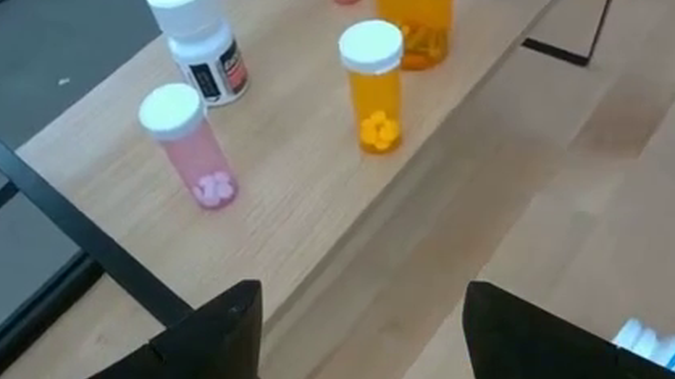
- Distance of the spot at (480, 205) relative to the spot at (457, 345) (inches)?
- 4.6 in
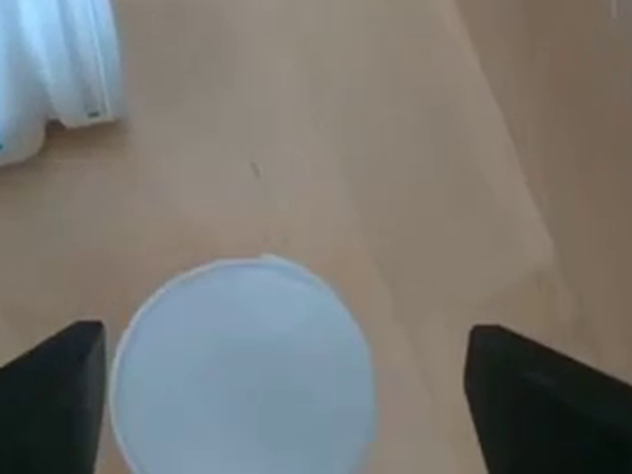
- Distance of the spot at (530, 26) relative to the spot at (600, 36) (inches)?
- 0.8 in
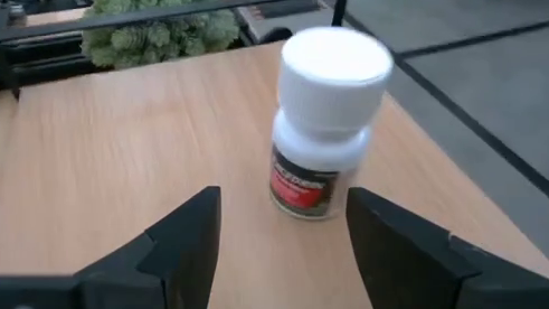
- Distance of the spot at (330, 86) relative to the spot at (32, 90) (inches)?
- 6.8 in
